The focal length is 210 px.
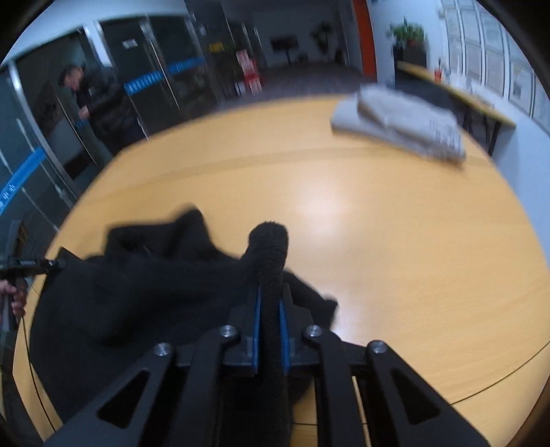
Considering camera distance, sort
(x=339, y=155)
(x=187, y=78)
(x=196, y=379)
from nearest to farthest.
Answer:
(x=196, y=379) < (x=339, y=155) < (x=187, y=78)

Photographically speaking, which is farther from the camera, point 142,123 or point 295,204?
point 142,123

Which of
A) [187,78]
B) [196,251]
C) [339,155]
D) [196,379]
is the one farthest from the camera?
[187,78]

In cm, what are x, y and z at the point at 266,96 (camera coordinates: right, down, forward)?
(0.2, -269.7, 348.6)

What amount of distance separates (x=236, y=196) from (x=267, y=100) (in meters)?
3.82

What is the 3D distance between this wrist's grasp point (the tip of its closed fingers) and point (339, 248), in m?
0.13

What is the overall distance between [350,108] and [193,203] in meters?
0.41

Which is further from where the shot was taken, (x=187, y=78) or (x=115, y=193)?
(x=187, y=78)

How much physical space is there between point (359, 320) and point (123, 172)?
0.78 meters

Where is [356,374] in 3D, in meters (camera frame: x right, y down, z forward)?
(0.034, 0.053, 0.062)

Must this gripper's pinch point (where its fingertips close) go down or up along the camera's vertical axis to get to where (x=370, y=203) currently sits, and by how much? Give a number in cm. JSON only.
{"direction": "up", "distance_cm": 7.9}

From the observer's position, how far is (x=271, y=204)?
294 millimetres

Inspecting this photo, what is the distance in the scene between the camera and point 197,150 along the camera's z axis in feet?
1.61

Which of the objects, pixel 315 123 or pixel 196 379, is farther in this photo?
pixel 315 123

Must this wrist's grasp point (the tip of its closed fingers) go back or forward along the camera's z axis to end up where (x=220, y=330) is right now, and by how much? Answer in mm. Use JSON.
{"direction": "back", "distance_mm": 55}

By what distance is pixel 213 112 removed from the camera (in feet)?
11.61

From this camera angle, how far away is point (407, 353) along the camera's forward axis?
0.14 meters

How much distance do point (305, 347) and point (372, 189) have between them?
0.867ft

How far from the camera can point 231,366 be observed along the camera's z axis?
0.06m

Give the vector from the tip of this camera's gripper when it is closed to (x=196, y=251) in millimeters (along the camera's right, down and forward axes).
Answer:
(-87, -16, 121)

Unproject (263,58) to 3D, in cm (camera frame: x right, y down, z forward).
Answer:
(-10.9, -574.4, 507.8)

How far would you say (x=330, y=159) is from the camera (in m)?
0.33

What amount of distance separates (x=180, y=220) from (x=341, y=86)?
4491mm

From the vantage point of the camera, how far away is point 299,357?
6.6 centimetres

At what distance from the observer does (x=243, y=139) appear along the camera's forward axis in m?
0.46

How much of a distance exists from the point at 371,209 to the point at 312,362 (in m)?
0.23

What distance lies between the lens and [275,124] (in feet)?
1.59
